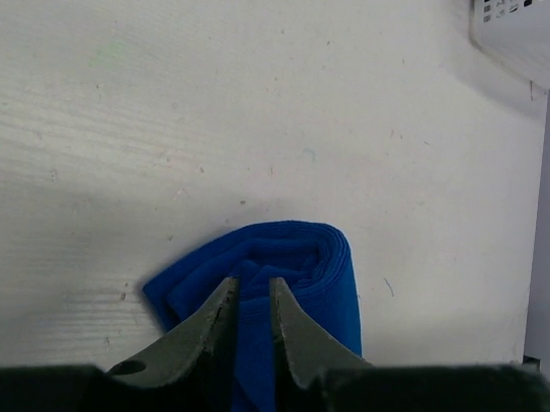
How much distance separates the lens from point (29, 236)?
0.160m

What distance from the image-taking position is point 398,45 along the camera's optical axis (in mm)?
341

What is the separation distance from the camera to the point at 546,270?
2.193 ft

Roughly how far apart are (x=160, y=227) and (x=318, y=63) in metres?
0.158

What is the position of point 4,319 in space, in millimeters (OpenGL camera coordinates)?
(-108, -45, -155)

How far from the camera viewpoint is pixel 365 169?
0.314 m

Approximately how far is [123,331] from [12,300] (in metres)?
0.050

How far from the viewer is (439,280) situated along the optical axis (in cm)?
41.2

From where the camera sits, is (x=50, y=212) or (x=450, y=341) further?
(x=450, y=341)

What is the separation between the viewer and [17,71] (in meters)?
0.156

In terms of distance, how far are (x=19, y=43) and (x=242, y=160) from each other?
4.64 inches

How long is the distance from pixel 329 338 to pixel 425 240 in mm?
331

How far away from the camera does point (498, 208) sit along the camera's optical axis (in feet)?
1.711

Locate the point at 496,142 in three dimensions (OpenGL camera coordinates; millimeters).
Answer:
(286, 82, -505)

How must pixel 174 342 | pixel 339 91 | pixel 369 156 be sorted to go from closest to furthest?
pixel 174 342 < pixel 339 91 < pixel 369 156

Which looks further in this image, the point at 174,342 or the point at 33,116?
the point at 33,116

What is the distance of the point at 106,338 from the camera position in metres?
0.182

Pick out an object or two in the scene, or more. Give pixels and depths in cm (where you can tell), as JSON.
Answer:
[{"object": "blue towel", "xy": [296, 265]}, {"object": "basket", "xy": [534, 22], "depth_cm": 37.3}, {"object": "pale desk", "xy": [200, 93], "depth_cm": 21.2}]
